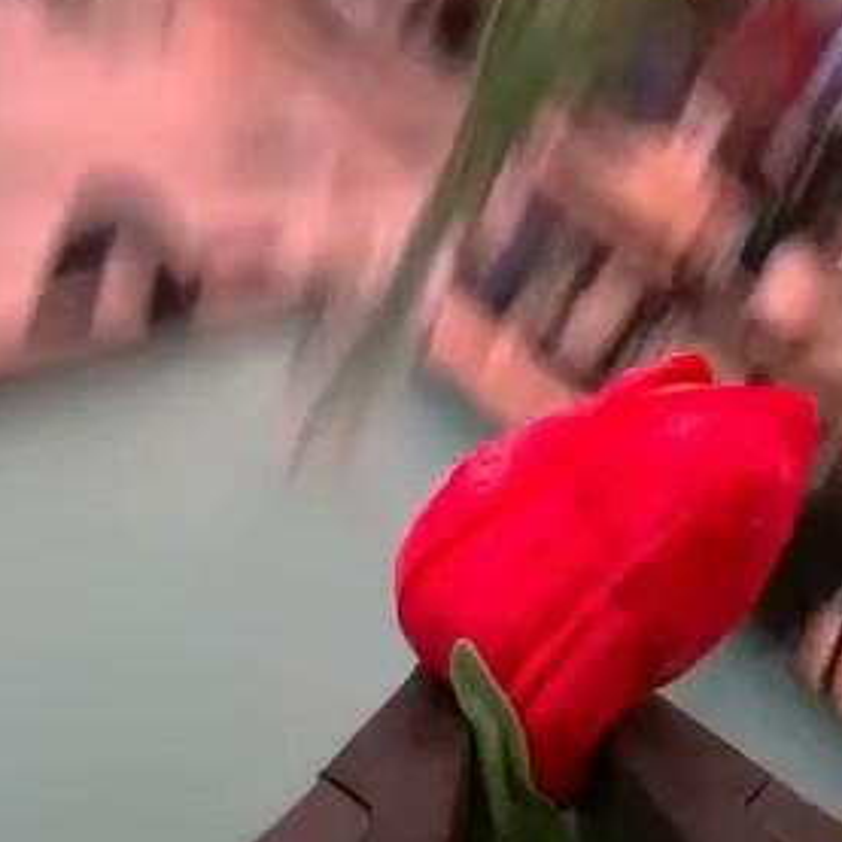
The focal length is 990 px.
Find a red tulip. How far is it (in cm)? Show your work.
Position in the image: (594, 542)
Opposite edges: (487, 661), (746, 388)
Apparent span = sqrt((746 - 487)^2 + (661 - 388)^2) = 376 px
True span: about 3.5 cm
Distance = focal length * true span / apparent span = 990 * 3.5 / 376 = 9.2 cm
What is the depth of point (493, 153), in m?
0.45
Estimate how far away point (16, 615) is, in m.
0.35
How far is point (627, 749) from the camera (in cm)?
8.1
